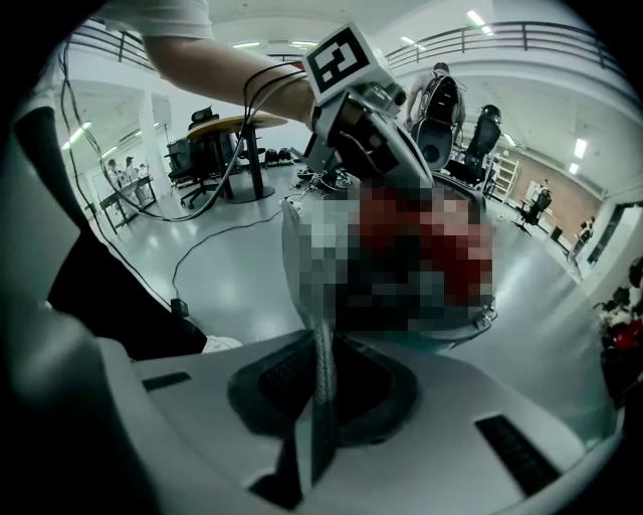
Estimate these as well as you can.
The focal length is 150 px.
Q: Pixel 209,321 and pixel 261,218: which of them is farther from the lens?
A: Pixel 261,218
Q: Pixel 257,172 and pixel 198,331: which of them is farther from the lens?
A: Pixel 257,172
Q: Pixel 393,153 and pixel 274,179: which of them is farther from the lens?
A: Pixel 274,179
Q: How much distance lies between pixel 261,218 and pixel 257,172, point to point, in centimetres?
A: 65.8 centimeters
